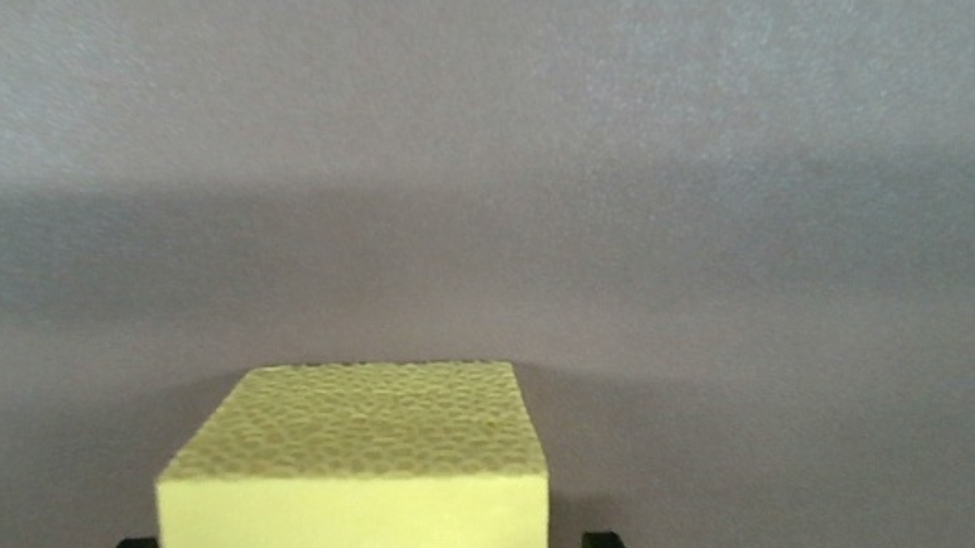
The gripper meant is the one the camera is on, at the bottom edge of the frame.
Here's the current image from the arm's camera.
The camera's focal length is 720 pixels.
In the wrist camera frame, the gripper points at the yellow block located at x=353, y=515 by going up.
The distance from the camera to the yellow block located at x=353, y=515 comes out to 0.10 m.
